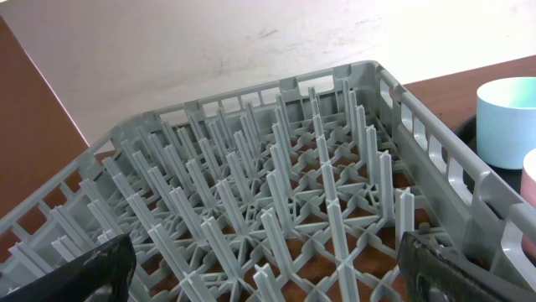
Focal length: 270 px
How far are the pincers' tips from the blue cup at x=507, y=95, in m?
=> About 0.370 meters straight-line.
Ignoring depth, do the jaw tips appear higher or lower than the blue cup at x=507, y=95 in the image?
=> In the image, the jaw tips appear lower than the blue cup at x=507, y=95.
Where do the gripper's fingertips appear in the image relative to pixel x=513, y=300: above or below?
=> In the image, the gripper's fingertips are above pixel x=513, y=300.
